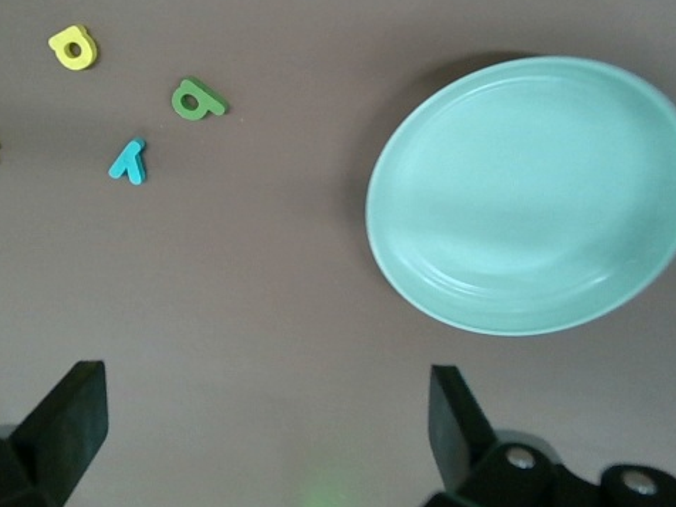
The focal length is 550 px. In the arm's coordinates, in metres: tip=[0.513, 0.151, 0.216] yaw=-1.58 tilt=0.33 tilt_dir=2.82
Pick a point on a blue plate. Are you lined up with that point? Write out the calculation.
Blue plate: pixel (534, 195)
Where the gripper would land: (323, 130)
Offset right in the picture ~ 0.139 m
Offset up in the picture ~ -0.040 m
Picture right, in the arm's axes = (cos(yaw), sin(yaw)) = (cos(-1.58), sin(-1.58)) = (-0.009, -1.000)
Picture up, in the arm's axes = (-sin(yaw), cos(yaw)) = (1.000, -0.009)
Move = offset right * picture right + offset up * picture up = 0.139 * (-0.009, -1.000) + (-0.040) * (1.000, -0.009) = (-0.041, -0.139) m
Goal = tip + move = (0.513, 0.151) + (-0.041, -0.139) = (0.472, 0.012) m
Distance to move = sqrt((-0.041)**2 + (-0.139)**2) = 0.145 m
Lined up (within 0.02 m)? 0.145 >= 0.02, so no
